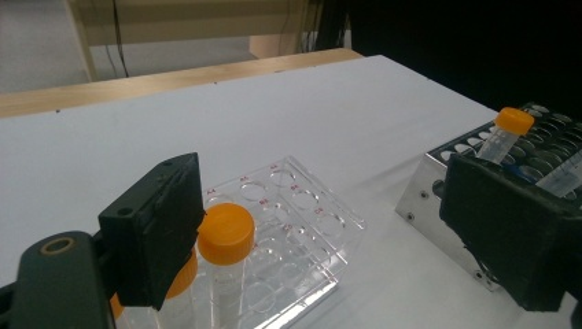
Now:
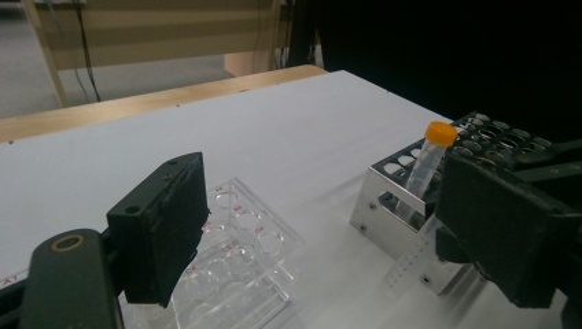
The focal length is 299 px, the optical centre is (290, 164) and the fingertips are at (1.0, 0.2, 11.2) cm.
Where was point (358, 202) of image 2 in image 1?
[408, 189]
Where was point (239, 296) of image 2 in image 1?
[296, 277]
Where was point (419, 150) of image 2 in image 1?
[477, 138]
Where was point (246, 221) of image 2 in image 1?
[303, 201]
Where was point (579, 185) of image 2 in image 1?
out of view
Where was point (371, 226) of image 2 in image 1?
[419, 216]
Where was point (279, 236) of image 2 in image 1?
[339, 218]
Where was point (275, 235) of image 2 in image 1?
[334, 217]
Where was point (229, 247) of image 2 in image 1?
[290, 226]
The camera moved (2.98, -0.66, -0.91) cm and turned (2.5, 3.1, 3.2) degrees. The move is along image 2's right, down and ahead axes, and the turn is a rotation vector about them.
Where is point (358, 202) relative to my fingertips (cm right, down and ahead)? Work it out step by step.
Same point in image 1: (408, 189)
Lens distortion: small
Corrected for the turn = (408, 189) rotated by (-2.5, -3.1, -3.2) degrees = (392, 195)
Parallax in x = 392 - 358 = 34 px
Pixels from centre = 392 - 290 = 102 px
Depth = (focal length * move right - pixels from centre * move ahead) / parallax = (299 * 2.98 - 102 * (-0.91)) / 34 = (891.02 - (-92.82)) / 34 = 983.84 / 34 = 28.9 cm
Right of the camera = (x - centre x) * depth / focal length = (358 - 290) * 28.9 / 299 = 6.6 cm
Down from the camera = (y - centre y) * depth / focal length = (202 - 164) * 28.9 / 299 = 3.7 cm
Offset = (right, down, depth) - fingertips = (6.6, 3.7, 28.9) - (1.0, 0.2, 11.2) = (5.6, 3.5, 17.7) cm
Between the fingers? no
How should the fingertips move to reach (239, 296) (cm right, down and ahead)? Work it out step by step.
Same point in image 1: (296, 277)
Lens distortion: small
Corrected for the turn = (296, 277) rotated by (-2.5, -3.1, -3.2) degrees = (287, 292)
Parallax in x = 287 - 239 = 48 px
Pixels from centre = 287 - 290 = -3 px
Depth = (focal length * move right - pixels from centre * move ahead) / parallax = (299 * 2.98 - (-3) * (-0.91)) / 48 = (891.02 - 2.73) / 48 = 888.29 / 48 = 18.5 cm
Right of the camera = (x - centre x) * depth / focal length = (239 - 290) * 18.5 / 299 = -3.2 cm
Down from the camera = (y - centre y) * depth / focal length = (296 - 164) * 18.5 / 299 = 8.2 cm
Offset = (right, down, depth) - fingertips = (-3.2, 8.2, 18.5) - (1.0, 0.2, 11.2) = (-4.2, 8.0, 7.3) cm
Between the fingers? no
